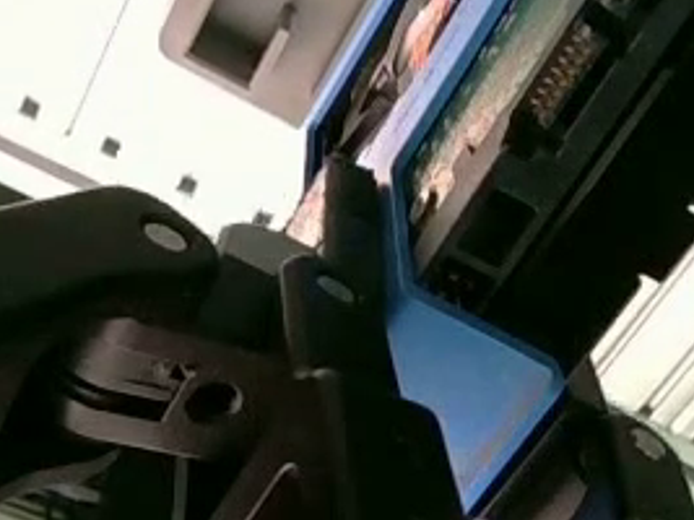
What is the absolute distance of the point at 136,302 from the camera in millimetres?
102

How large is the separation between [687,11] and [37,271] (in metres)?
0.08

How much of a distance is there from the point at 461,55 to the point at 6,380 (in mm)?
90

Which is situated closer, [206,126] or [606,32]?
[606,32]

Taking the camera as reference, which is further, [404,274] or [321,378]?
[404,274]

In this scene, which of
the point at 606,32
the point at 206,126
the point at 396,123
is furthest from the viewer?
the point at 206,126

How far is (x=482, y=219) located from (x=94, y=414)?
5.6 centimetres

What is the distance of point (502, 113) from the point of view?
0.13 metres

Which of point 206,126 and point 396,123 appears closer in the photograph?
point 396,123

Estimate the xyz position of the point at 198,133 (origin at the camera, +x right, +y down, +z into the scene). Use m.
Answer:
(-0.069, -0.058, 0.490)

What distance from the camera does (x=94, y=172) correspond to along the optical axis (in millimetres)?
498

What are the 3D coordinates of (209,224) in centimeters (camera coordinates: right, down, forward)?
(-6.7, -1.6, 50.9)

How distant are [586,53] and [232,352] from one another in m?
0.06

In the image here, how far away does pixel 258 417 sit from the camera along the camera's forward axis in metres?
0.11

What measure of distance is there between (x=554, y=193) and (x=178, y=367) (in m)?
0.05

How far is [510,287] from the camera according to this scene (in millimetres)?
136

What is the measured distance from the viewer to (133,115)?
1.594ft

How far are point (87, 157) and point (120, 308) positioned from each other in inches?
16.13

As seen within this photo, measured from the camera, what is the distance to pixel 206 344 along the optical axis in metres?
0.11

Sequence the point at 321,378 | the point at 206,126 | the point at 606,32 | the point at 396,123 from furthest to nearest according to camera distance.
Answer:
1. the point at 206,126
2. the point at 396,123
3. the point at 606,32
4. the point at 321,378

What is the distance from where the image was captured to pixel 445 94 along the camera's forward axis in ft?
0.52

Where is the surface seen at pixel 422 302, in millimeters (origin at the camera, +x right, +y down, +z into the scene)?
(10, 6, 130)

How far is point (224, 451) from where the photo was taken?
0.11 metres
